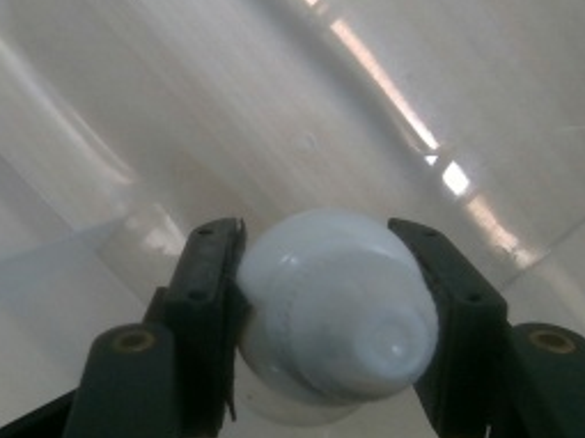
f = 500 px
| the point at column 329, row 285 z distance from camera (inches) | 3 |
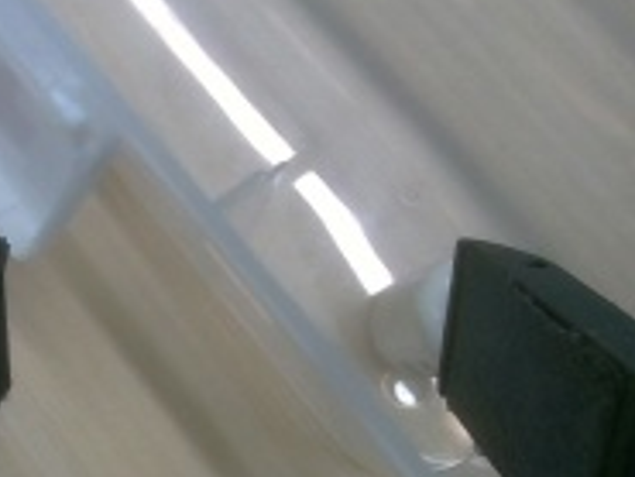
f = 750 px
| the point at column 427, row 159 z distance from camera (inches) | 10 |
